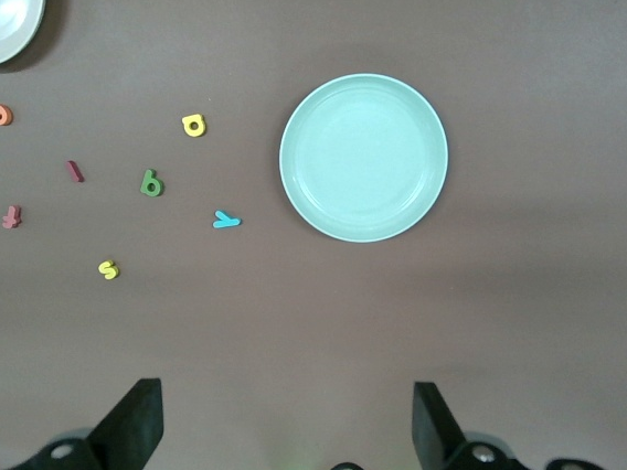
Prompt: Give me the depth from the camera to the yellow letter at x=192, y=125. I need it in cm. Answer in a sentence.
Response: That's 52.9 cm.

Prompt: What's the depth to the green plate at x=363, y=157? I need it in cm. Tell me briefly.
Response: 52.5 cm, roughly.

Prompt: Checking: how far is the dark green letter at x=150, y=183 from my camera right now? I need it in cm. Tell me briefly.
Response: 55.1 cm.

